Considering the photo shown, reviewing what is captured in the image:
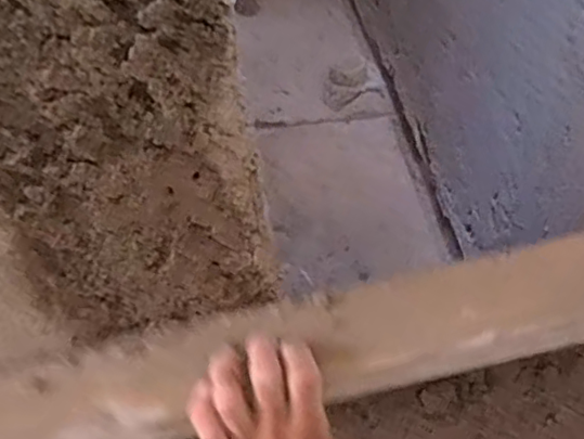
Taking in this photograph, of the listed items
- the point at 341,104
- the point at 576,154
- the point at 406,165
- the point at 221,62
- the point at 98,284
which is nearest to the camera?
the point at 221,62

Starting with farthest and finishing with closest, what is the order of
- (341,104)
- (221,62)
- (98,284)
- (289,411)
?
(341,104) > (98,284) > (289,411) > (221,62)

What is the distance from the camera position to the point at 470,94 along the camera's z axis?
105.1 cm

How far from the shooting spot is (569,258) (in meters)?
0.455

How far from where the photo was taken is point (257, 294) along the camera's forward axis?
492 millimetres

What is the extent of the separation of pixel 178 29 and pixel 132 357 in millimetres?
236

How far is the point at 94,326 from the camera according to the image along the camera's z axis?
487 millimetres

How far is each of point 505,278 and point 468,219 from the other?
70.8cm

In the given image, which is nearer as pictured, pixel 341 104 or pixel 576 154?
pixel 576 154

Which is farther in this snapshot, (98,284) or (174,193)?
(98,284)

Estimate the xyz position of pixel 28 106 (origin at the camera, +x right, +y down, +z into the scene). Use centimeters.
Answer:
(-13.8, -5.9, 38.0)

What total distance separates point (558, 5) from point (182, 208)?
488 millimetres

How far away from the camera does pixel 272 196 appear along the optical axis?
4.839ft

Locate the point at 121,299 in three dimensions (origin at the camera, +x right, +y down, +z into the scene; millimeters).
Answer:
(-115, 56, 475)

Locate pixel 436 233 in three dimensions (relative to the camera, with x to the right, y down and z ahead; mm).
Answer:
(308, 31, 1393)

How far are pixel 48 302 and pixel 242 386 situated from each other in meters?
0.147

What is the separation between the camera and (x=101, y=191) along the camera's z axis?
41.3 centimetres

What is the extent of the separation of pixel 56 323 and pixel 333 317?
191 millimetres

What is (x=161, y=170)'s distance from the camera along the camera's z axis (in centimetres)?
41.1

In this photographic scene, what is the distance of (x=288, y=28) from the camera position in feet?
7.545

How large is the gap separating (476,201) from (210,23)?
815 mm

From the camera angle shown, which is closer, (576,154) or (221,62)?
(221,62)

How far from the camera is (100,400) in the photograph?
46.0 centimetres
